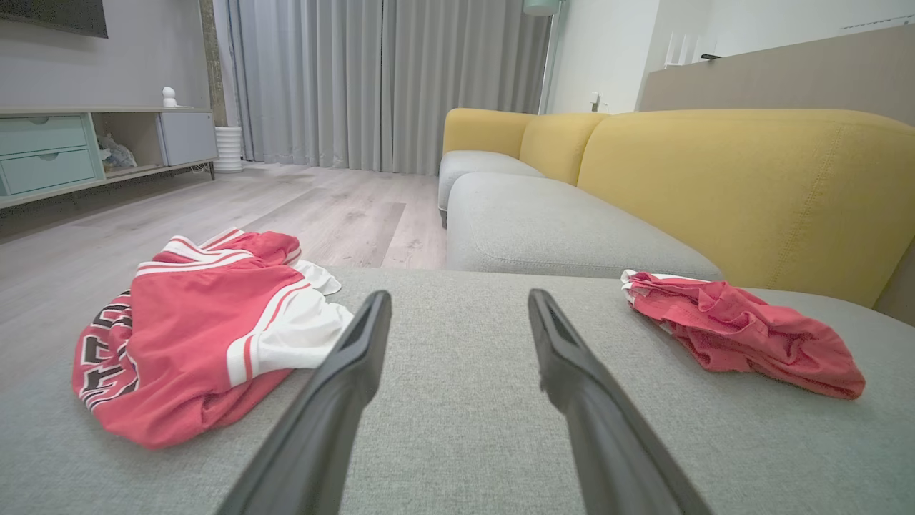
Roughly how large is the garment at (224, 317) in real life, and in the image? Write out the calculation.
Actual size: about 21.9 cm
Edges: (98, 419), (298, 259)
Size in pixels = sqrt((298 - 98)^2 + (419 - 259)^2) = 256 px
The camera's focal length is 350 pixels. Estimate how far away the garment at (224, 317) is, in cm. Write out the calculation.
Distance = focal length * actual size / size in pixels = 350 * 21.9 / 256 = 29.9 cm
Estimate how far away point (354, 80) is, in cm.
326.2
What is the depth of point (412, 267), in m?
1.410
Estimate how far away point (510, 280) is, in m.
0.466
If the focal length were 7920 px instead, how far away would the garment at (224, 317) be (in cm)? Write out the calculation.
Distance = focal length * actual size / size in pixels = 7920 * 21.9 / 256 = 677.5 cm
